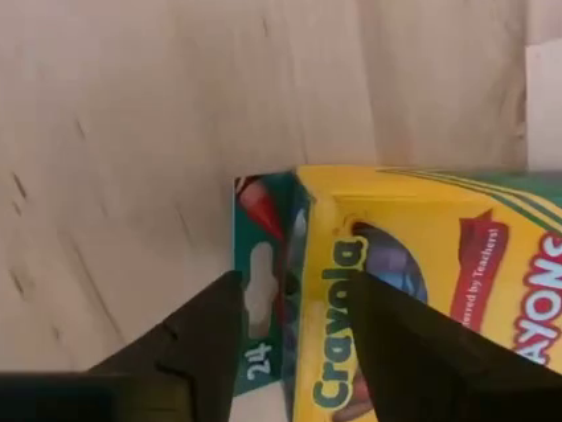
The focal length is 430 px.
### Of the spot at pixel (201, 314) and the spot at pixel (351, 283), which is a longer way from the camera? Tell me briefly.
The spot at pixel (351, 283) is farther.

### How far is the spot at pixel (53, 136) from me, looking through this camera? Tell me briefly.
Roughly 10.3 cm.

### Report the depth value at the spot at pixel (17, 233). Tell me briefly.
Roughly 10.9 cm.

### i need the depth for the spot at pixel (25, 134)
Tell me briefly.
Roughly 10.2 cm.

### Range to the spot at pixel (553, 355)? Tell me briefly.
It's about 11.2 cm away.

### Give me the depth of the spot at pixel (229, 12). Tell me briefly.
Looks like 10.1 cm.

